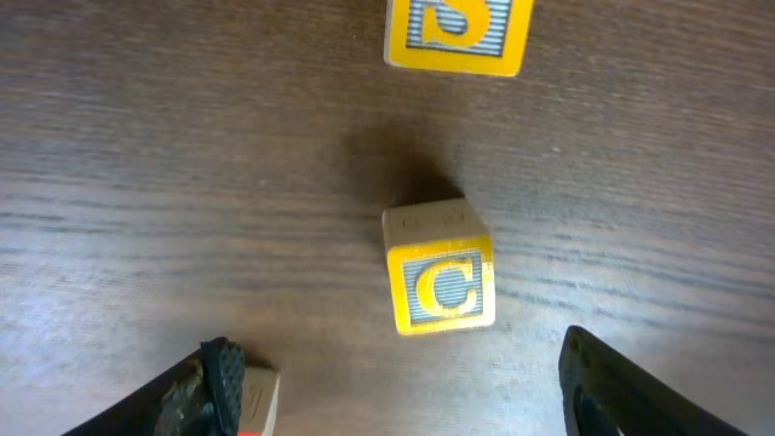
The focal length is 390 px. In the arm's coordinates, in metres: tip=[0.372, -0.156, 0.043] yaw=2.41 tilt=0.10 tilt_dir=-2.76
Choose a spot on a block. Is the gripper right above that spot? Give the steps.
Block: at (437, 235)
Going straight down, the gripper lands at: (379, 261)
Error right in the picture ≈ 0.015 m
Error up in the picture ≈ 0.022 m
Picture right, in the arm's axes = (cos(yaw), sin(yaw)) = (cos(2.41), sin(2.41)) = (-0.744, 0.668)
Picture up, in the arm's axes = (-sin(yaw), cos(yaw)) = (-0.668, -0.744)
Move = error right × picture right + error up × picture up = 0.015 × (-0.744, 0.668) + 0.022 × (-0.668, -0.744) = (-0.026, -0.006) m
Target = tip + move = (0.372, -0.156) + (-0.026, -0.006) = (0.346, -0.162) m
Distance to move = √((-0.026)² + (-0.006)²) = 0.027 m
Lined up (within 0.02 m)? 0.027 ≥ 0.02, so no
